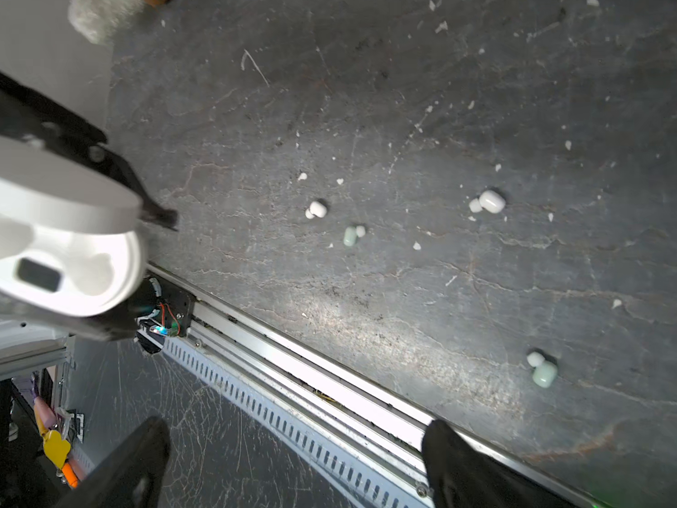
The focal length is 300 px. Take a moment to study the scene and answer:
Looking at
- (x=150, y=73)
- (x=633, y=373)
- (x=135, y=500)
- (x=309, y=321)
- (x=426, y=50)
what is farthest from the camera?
(x=150, y=73)

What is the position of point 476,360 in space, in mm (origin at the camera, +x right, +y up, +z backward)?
(131, -97, -316)

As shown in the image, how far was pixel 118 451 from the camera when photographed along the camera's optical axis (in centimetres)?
6.9

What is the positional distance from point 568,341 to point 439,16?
30.8 cm

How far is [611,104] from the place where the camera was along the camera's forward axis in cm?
27.7

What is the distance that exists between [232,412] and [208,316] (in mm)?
139

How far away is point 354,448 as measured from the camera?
1.194ft

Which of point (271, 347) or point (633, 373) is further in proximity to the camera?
point (271, 347)

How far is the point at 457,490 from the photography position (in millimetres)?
80

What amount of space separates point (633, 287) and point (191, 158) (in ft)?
1.735

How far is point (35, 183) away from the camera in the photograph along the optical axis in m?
0.071

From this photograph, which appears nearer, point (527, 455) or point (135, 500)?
point (135, 500)

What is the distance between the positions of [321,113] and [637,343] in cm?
35.6

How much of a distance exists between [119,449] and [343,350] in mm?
311

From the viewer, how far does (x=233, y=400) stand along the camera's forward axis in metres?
0.433

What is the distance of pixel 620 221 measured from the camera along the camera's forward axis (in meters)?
0.277

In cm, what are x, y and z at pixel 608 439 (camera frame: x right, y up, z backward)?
(21.9, -14.3, -28.1)

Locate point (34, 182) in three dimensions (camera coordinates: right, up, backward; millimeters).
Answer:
(-81, 18, -71)

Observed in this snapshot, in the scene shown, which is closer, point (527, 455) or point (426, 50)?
point (527, 455)

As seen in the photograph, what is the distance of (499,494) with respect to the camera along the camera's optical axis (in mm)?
68

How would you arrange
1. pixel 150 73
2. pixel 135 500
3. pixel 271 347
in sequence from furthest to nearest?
pixel 150 73
pixel 271 347
pixel 135 500

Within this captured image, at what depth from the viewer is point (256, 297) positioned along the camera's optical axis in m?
0.416

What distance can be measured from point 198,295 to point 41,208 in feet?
1.403
